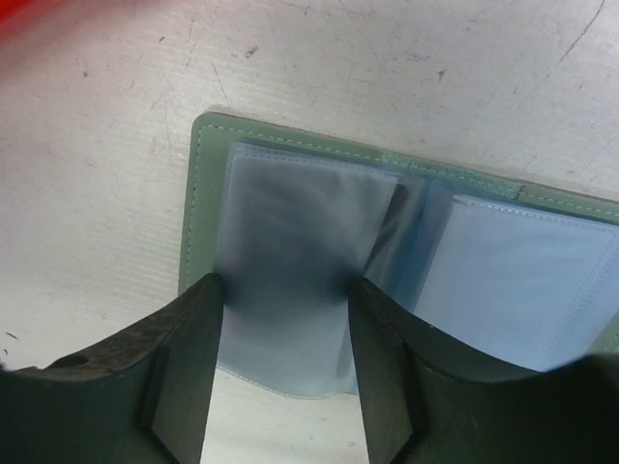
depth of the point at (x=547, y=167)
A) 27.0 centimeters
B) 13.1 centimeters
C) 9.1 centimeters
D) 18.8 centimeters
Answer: B
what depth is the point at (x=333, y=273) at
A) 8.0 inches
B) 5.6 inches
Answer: B
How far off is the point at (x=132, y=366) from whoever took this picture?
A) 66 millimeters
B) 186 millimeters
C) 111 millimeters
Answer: A
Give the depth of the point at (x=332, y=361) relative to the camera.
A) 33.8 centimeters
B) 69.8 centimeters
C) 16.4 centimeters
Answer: C
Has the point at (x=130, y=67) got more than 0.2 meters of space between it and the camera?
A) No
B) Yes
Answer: A
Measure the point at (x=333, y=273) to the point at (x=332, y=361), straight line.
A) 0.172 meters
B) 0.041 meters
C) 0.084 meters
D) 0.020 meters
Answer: B
